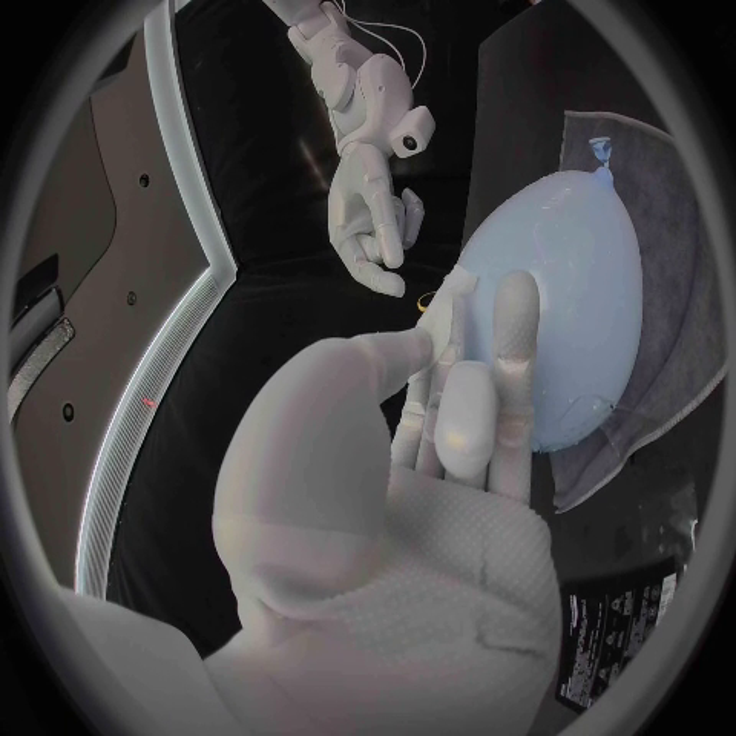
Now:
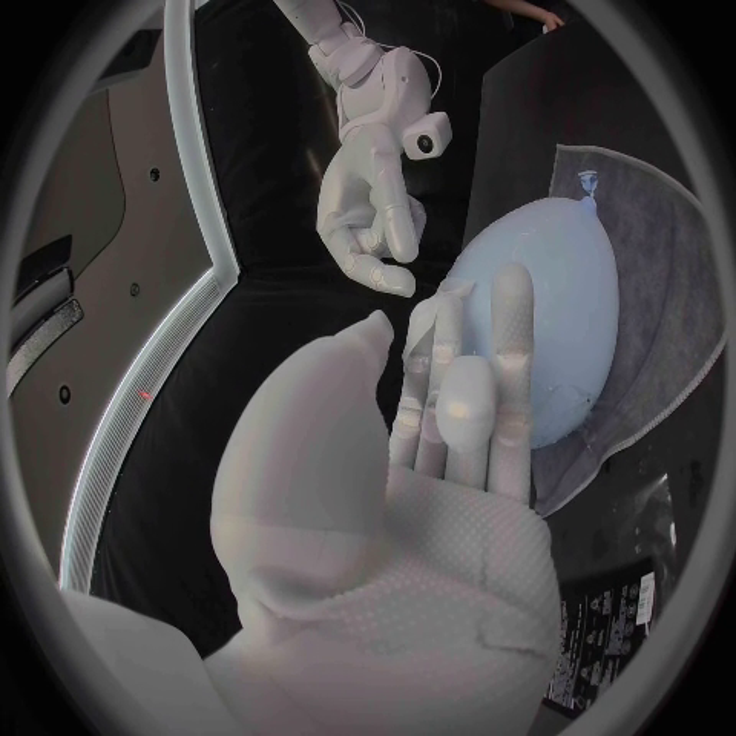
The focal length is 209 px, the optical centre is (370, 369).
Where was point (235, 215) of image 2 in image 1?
[229, 213]
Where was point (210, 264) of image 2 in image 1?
[207, 264]
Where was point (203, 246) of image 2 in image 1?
[198, 246]
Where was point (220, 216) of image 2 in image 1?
[213, 216]
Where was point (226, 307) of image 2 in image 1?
[225, 306]
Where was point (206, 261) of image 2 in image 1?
[202, 261]
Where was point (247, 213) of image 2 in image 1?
[241, 210]
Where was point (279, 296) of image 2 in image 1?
[278, 291]
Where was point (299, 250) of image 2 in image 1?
[296, 242]
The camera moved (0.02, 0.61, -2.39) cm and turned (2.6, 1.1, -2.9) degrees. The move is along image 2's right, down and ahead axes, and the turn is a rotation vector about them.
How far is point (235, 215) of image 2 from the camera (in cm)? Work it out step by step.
Same point in image 1: (229, 213)
Lens distortion: too large to triangulate
Depth ~ 113.2 cm
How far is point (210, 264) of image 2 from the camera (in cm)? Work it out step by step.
Same point in image 1: (207, 264)
Lens distortion: too large to triangulate
Depth ~ 114.4 cm
